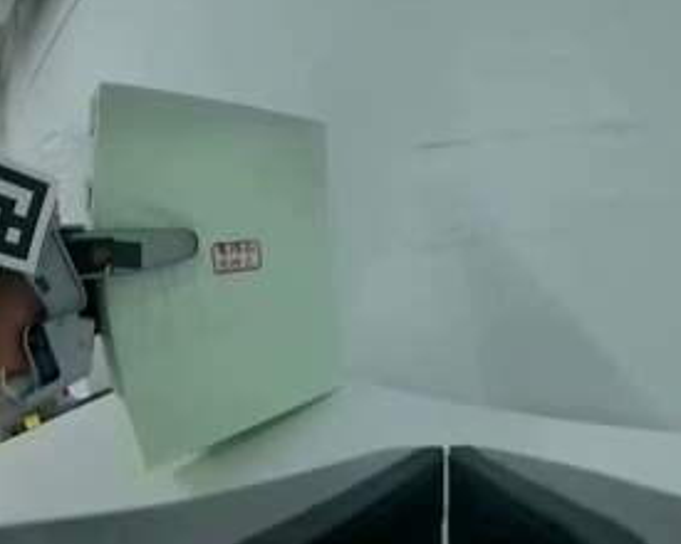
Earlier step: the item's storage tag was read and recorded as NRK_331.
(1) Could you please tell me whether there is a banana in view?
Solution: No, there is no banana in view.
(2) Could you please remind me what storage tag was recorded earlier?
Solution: NRK_331
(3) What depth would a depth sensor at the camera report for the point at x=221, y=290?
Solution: Roughly 36.2 cm from the viewpoint.
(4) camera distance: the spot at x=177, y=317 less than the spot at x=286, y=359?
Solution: Yes.
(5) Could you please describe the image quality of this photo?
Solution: The photo is rather soft and low in detail, with muted lighting and a cool greenish tint.
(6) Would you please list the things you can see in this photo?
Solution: I can see a pale green box-like object with a small red-bordered label, a grey gripper with a black-and-white square marker, a pale wall and surface, and dark gripper fingers at the bottom edge.
